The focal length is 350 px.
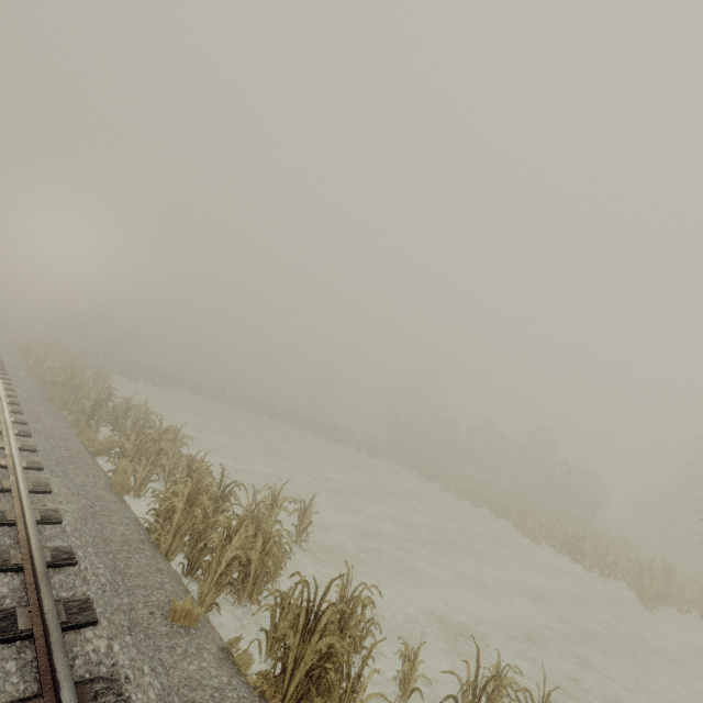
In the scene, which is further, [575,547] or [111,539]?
[575,547]

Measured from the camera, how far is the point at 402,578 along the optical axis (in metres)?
10.2

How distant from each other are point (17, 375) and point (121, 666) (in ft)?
62.9

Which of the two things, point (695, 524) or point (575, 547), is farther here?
point (695, 524)

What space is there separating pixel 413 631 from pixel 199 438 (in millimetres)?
16882

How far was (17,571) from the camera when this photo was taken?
424 centimetres

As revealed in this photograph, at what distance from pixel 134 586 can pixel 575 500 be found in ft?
98.9

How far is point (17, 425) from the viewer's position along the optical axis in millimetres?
9430

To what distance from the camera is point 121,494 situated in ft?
26.3

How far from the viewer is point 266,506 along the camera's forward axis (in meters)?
8.48

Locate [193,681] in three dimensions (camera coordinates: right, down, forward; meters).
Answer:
(-1.66, 3.47, 3.70)

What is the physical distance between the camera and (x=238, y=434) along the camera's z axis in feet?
88.0

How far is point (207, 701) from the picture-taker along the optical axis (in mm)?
3525

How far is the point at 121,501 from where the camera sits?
7.77 meters

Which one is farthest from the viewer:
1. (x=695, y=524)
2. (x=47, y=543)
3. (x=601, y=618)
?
(x=695, y=524)

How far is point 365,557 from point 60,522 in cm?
821

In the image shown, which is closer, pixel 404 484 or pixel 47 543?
pixel 47 543

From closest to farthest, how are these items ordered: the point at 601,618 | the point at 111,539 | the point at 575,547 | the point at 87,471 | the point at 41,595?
the point at 41,595
the point at 111,539
the point at 87,471
the point at 601,618
the point at 575,547
